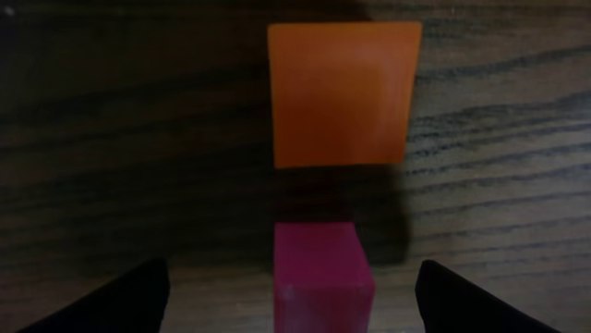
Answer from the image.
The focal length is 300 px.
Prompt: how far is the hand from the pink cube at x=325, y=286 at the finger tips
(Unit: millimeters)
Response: 27 mm

